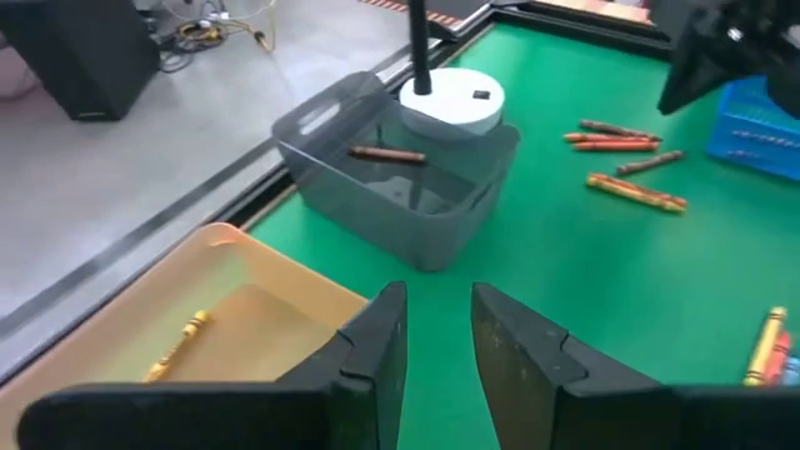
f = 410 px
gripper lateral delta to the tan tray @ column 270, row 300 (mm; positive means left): 123
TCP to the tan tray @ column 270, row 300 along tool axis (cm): 20
